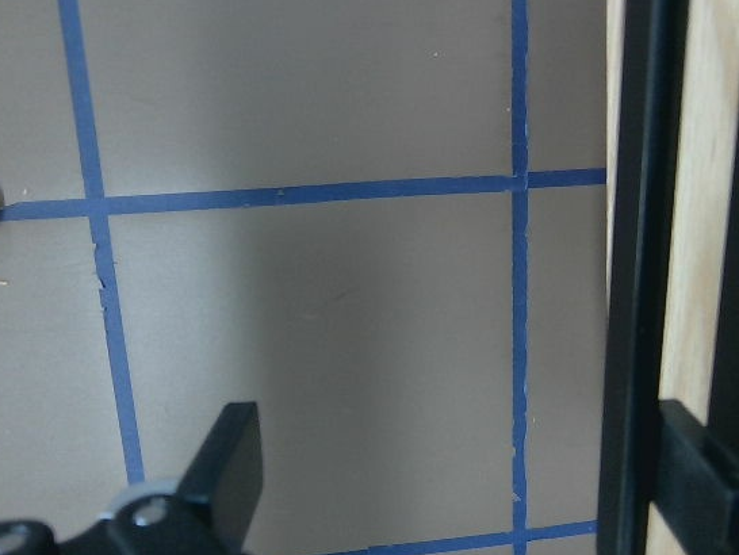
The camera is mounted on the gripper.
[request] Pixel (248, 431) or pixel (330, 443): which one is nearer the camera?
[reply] pixel (248, 431)
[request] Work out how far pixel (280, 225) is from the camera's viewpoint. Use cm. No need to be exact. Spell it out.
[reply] thirty-six centimetres
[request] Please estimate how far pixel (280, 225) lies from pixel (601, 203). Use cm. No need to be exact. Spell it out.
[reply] nineteen centimetres
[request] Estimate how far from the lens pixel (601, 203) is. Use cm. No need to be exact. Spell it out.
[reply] thirty-seven centimetres
